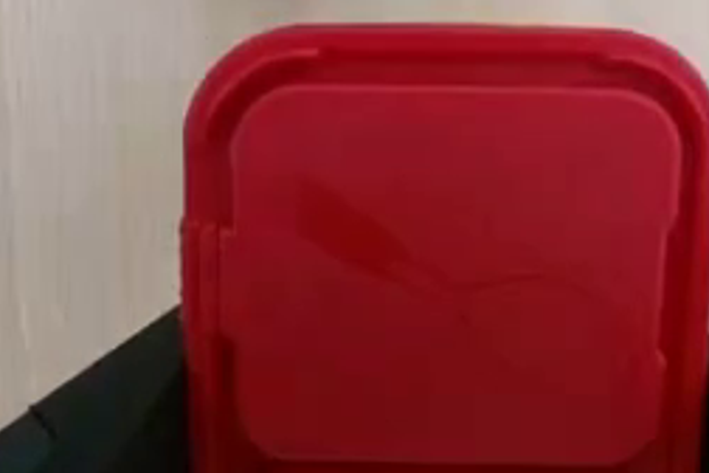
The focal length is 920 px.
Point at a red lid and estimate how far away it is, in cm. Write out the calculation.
Pixel: (457, 237)
Opposite edges: (187, 356), (707, 356)
Size in pixels = 707 - 187 = 520 px
True size ~ 4.7 cm
Depth = focal length * true size / size in pixels = 920 * 4.7 / 520 = 8.3 cm
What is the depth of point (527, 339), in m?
0.080
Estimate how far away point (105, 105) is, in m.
0.189
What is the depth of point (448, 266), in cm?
7.9
